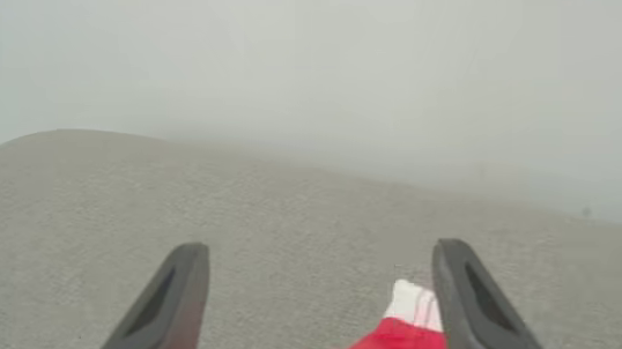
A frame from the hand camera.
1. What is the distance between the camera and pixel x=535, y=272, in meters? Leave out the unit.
0.303
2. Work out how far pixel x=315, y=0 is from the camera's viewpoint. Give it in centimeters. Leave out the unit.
55.2
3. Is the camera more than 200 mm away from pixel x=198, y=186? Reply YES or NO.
YES
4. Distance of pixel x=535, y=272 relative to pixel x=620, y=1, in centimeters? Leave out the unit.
22.9
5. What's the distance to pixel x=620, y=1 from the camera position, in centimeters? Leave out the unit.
40.9
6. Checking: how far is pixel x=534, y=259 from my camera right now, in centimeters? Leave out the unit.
31.2
